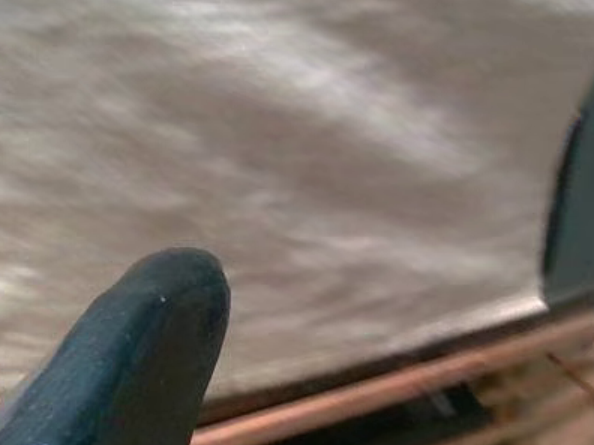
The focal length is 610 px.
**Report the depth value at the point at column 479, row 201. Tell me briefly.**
The point at column 479, row 201 has a depth from the camera of 32.8 cm.

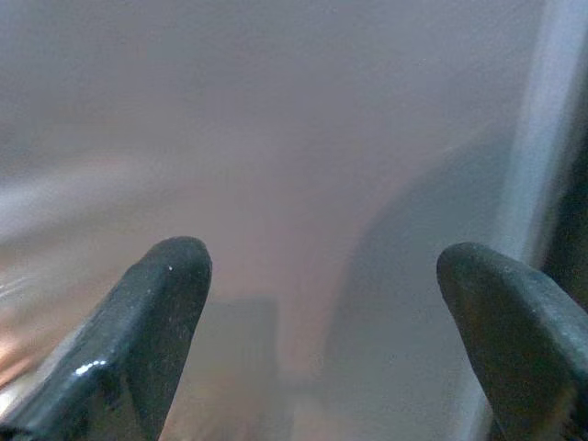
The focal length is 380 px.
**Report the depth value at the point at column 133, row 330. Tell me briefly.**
The point at column 133, row 330 has a depth from the camera of 6.0 cm.

